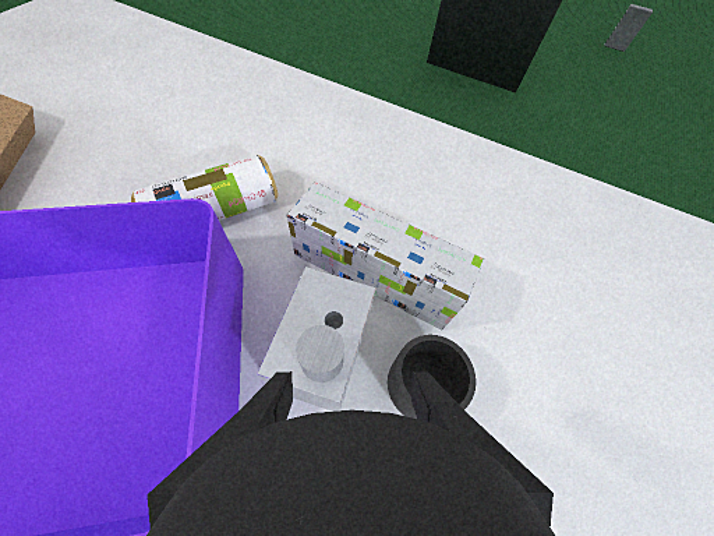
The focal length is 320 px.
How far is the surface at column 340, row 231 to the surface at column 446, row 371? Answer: About 15.8 centimeters
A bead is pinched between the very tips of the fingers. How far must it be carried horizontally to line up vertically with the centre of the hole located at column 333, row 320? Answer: About 5.8 centimeters
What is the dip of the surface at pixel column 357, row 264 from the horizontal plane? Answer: About 90°
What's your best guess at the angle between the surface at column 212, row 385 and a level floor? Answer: About 90°
